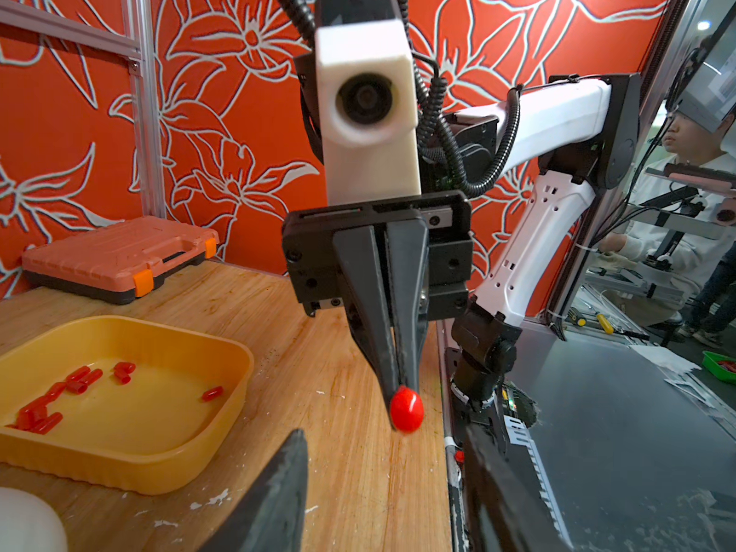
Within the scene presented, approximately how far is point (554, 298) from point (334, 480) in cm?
64.1

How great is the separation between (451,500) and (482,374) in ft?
0.520

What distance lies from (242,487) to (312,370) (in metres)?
0.180

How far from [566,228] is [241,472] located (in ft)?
1.570

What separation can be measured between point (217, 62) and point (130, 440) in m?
0.684

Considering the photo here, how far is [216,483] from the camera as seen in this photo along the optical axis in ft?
1.086

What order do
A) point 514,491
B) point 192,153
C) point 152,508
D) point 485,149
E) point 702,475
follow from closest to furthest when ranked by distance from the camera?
point 514,491 < point 485,149 < point 152,508 < point 702,475 < point 192,153

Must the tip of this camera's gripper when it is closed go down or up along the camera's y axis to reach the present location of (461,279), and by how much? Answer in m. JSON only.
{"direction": "up", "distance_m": 0.046}

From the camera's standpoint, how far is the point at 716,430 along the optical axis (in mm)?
511

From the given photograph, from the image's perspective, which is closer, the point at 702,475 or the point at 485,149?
the point at 485,149

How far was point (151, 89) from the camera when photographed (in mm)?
713

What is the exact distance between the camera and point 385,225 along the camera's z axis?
0.154 meters

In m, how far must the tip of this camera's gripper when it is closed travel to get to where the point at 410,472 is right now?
0.327

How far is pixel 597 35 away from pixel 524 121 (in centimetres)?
47.3

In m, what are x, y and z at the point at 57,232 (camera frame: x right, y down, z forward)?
(-0.590, -0.077, 0.617)

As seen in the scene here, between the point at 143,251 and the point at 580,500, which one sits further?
the point at 143,251

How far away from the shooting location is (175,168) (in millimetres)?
782

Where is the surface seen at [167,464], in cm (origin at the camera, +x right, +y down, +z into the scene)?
(-17.7, 15.6, 28.8)

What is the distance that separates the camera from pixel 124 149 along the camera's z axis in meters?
0.716

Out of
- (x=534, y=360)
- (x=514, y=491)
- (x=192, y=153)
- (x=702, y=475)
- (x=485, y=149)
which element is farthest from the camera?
(x=192, y=153)

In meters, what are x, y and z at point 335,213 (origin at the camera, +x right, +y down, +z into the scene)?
(-0.017, -0.032, 0.165)

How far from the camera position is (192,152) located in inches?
29.91

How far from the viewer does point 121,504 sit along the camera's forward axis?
304 mm

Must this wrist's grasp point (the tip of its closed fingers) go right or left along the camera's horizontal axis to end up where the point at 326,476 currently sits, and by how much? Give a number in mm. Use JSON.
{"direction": "left", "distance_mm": 50}

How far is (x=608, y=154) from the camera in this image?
13.84 inches

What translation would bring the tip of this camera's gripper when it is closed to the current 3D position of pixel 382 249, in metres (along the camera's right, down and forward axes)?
(0.003, -0.060, 0.058)
